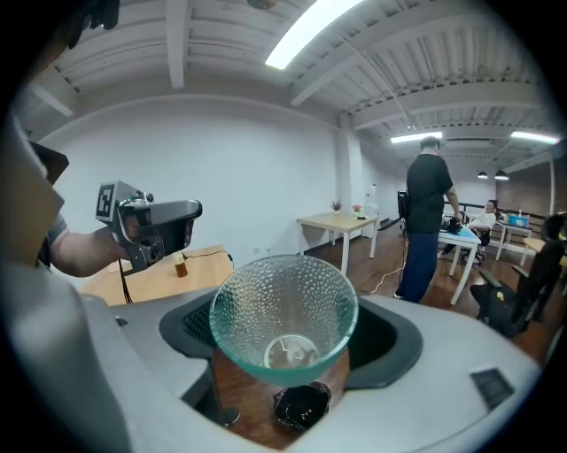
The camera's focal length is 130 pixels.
The distance from the camera to the point at column 200, row 192 is 1.5 meters.
Looking through the camera, the point at column 281, row 202 is about 2.0 meters away.
In this photo, of the point at column 293, row 278 and the point at column 234, row 142, the one closer to the camera is the point at column 293, row 278.
Measured from the camera, the point at column 355, row 188 is 2.6 meters away.
Of the point at column 268, row 172 and the point at column 382, row 142, the more distant from the viewpoint is the point at column 382, row 142.
distance from the point at column 355, row 188 to the point at column 382, row 142 is roughly 2.4 meters
